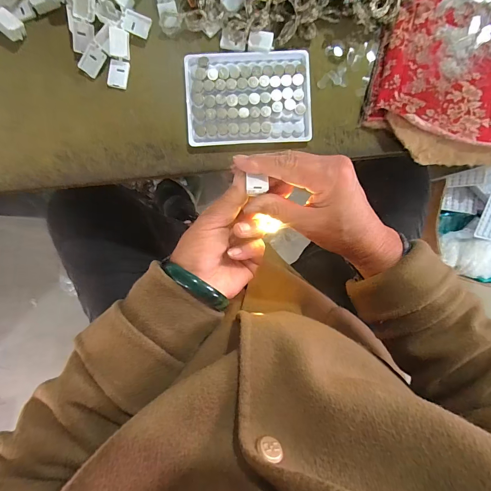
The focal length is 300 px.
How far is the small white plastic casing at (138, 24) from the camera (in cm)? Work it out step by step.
Opposite edges: (121, 17), (150, 30)
Physical size ≈ 3.2 cm
Size in the image = sqrt((150 - 121)^2 + (30 - 17)^2) = 32 px
Depth = focal length * physical size / size in the image = 300 * 3.2 / 32 = 30.0 cm
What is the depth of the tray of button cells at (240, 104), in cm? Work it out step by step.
Opposite edges: (185, 98), (311, 98)
Physical size ≈ 13.2 cm
Size in the image = 311 - 185 = 126 px
Depth = focal length * physical size / size in the image = 300 * 13.2 / 126 = 31.4 cm
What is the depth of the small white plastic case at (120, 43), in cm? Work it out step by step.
Opposite edges: (118, 27), (119, 58)
Physical size ≈ 3.1 cm
Size in the image = sqrt((119 - 118)^2 + (58 - 27)^2) = 31 px
Depth = focal length * physical size / size in the image = 300 * 3.1 / 31 = 30.0 cm
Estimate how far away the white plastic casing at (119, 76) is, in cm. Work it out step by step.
Opposite edges: (121, 59), (116, 88)
Physical size ≈ 3.0 cm
Size in the image = sqrt((121 - 116)^2 + (88 - 59)^2) = 29 px
Depth = focal length * physical size / size in the image = 300 * 3.0 / 29 = 31.0 cm
